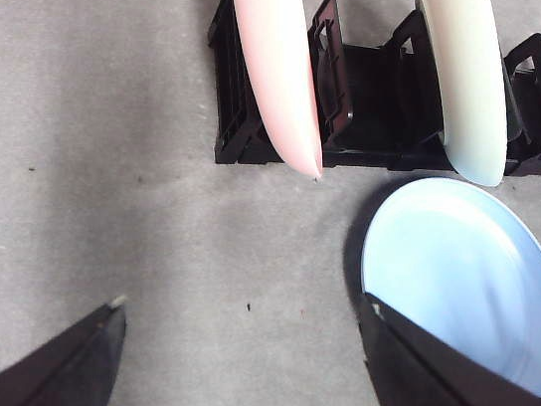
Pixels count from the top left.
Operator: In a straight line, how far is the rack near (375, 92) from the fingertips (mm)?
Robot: 338
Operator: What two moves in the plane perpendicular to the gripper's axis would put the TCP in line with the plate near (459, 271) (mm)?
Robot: 186 to the right, 123 down
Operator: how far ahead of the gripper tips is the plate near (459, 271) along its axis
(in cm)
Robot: 24
